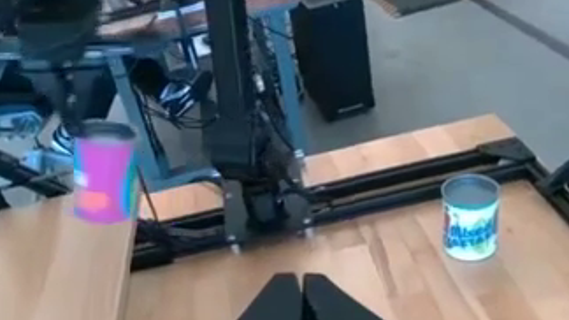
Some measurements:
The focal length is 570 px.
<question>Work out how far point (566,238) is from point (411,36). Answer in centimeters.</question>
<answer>306.4 centimeters</answer>
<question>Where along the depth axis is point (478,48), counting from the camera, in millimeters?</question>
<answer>3291 millimeters</answer>
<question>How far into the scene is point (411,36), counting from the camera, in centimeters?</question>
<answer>362.1 centimeters</answer>
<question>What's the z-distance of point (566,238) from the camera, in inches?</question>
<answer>27.8 inches</answer>
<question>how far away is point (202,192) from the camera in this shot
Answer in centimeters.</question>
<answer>95.0 centimeters</answer>
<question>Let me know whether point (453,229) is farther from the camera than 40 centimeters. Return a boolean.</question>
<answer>true</answer>
